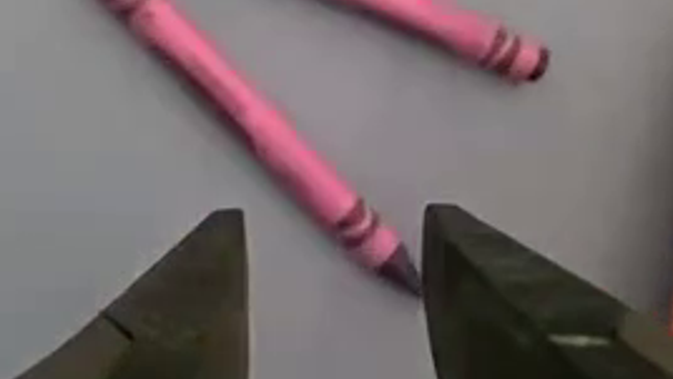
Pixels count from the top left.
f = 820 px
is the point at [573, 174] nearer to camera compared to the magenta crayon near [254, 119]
no
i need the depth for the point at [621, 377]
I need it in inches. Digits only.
2.7
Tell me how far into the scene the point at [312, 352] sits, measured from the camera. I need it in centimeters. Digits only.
16.1
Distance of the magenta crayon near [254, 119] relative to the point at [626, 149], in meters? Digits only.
0.091
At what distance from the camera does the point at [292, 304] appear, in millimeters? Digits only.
160
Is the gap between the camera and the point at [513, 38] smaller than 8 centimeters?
no
